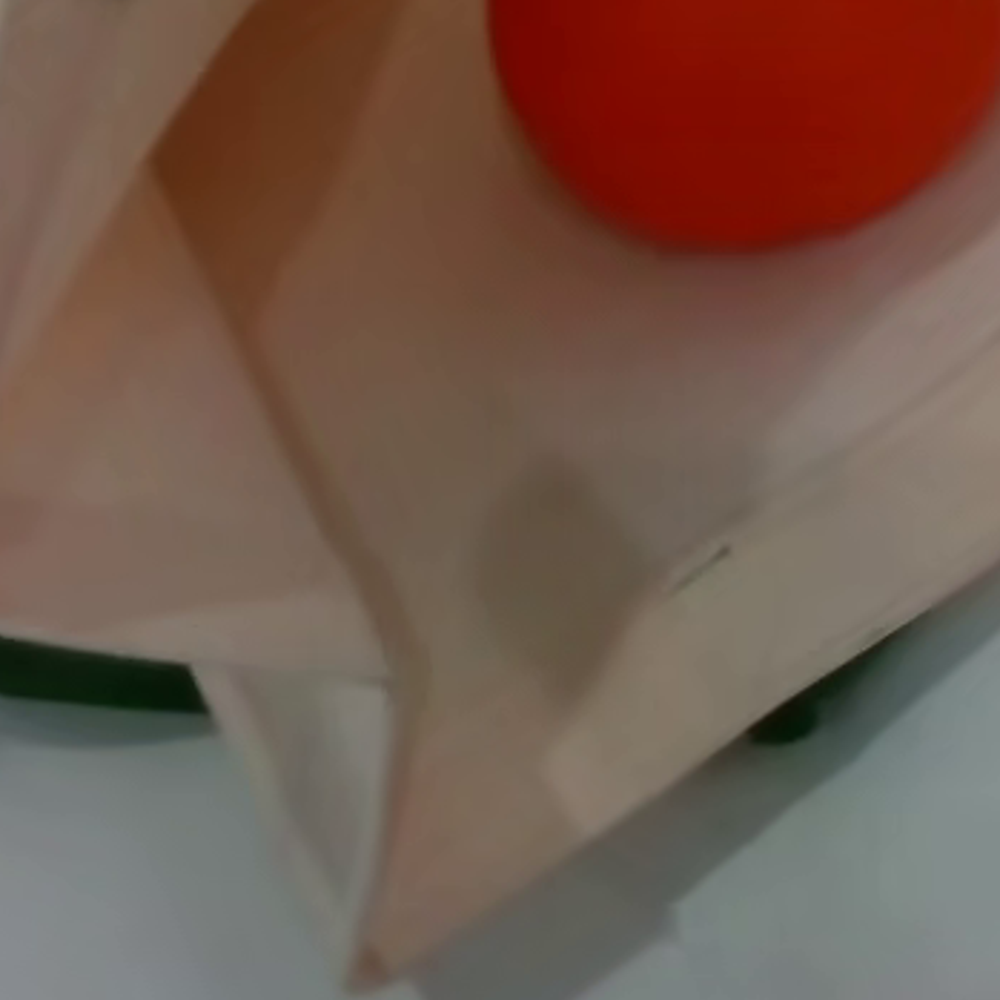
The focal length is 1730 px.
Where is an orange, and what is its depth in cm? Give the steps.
Location: (706, 116)
Edge pixels: (522, 118), (984, 118)
Size in the image = 984 - 522 = 462 px
Physical size: about 7.4 cm
Distance = focal length * physical size / size in the image = 1730 * 7.4 / 462 = 27.7 cm
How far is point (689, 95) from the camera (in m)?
0.268
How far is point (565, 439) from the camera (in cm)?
29.5
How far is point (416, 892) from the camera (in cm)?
26.4
